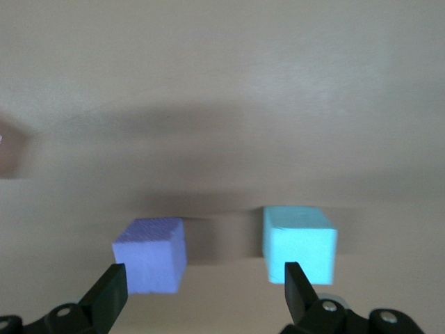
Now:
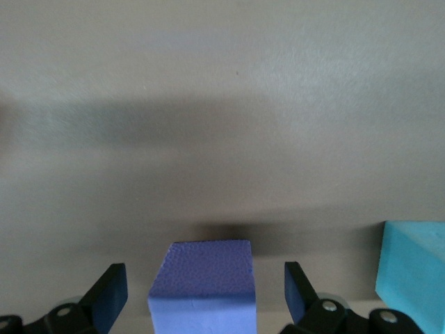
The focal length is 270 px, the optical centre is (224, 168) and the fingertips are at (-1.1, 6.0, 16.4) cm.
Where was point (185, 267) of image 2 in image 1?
[136, 229]
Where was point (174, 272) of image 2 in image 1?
[130, 231]
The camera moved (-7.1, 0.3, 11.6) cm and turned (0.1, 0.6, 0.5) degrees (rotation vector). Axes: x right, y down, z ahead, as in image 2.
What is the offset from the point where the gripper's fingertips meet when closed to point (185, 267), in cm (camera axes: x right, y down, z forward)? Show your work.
Same point in image 1: (136, 229)
Lens distortion: small
Corrected for the turn = (136, 229) rotated by (-0.1, -0.6, -0.5) degrees = (133, 230)
Parallax in x = 133 - 185 = -52 px
Pixels from centre = 133 - 224 = -91 px
Depth = (focal length * move right - pixels from centre * move ahead) / parallax = (270 * (-7.1) - (-91) * 11.6) / (-52) = (-1917 - (-1055.6)) / (-52) = -861.4 / (-52) = 16.6 cm
Right of the camera = (x - centre x) * depth / focal length = (185 - 224) * 16.6 / 270 = -2.4 cm
Down from the camera = (y - centre y) * depth / focal length = (267 - 168) * 16.6 / 270 = 6.1 cm
Offset = (right, down, depth) - fingertips = (-2.4, 6.1, 16.6) - (-1.1, 6.0, 16.4) = (-1.3, 0.1, 0.2) cm
Between the fingers? yes
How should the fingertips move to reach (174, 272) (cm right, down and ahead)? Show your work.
Same point in image 1: (130, 231)
Lens distortion: small
Corrected for the turn = (130, 231) rotated by (-0.1, -0.6, -0.5) degrees = (127, 233)
Parallax in x = 127 - 174 = -47 px
Pixels from centre = 127 - 224 = -97 px
Depth = (focal length * move right - pixels from centre * move ahead) / parallax = (270 * (-7.1) - (-97) * 11.6) / (-47) = (-1917 - (-1125.2)) / (-47) = -791.8 / (-47) = 16.8 cm
Right of the camera = (x - centre x) * depth / focal length = (174 - 224) * 16.8 / 270 = -3.1 cm
Down from the camera = (y - centre y) * depth / focal length = (272 - 168) * 16.8 / 270 = 6.5 cm
Offset = (right, down, depth) - fingertips = (-3.1, 6.5, 16.8) - (-1.1, 6.0, 16.4) = (-2.0, 0.5, 0.4) cm
Between the fingers? maybe
